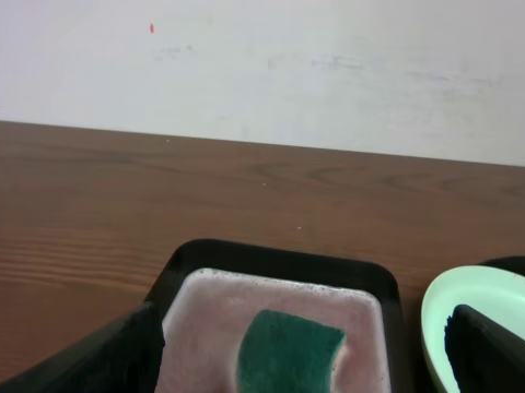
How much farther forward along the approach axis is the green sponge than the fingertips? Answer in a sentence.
The approach-axis offset between the TCP and the green sponge is 0.098 metres.
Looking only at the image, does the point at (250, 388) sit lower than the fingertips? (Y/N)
Y.
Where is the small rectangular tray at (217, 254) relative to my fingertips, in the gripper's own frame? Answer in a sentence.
In gripper coordinates, the offset from the fingertips to the small rectangular tray at (217, 254) is 0.078 metres to the left, 0.111 metres down and 0.188 metres forward.
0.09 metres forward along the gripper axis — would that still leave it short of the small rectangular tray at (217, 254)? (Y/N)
Y
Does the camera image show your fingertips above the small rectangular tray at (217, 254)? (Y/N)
N.
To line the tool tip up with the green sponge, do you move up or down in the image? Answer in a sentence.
From the wrist cam's viewpoint, getting the tool on the green sponge means going down.
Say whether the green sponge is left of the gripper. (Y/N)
Y
